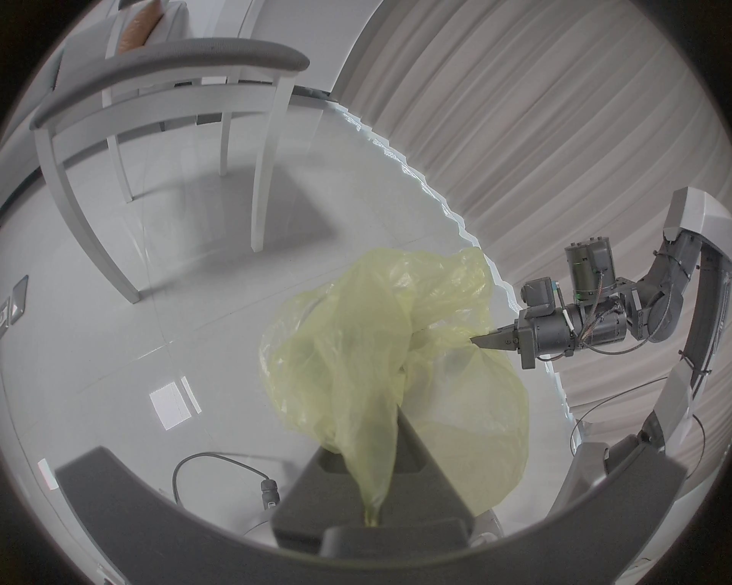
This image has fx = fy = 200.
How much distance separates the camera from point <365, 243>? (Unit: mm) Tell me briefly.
Roughly 694 mm from the viewpoint.
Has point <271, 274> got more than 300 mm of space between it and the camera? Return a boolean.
True
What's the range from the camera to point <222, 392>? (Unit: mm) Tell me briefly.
316 mm from the camera.
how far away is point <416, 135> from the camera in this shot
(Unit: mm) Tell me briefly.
Estimated at 1153 mm.
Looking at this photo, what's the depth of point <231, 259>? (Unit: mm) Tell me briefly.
Maybe 444 mm.
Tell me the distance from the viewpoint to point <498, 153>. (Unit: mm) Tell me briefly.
Somewhere near 863 mm.
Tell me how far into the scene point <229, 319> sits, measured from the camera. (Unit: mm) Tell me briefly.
That's 385 mm.
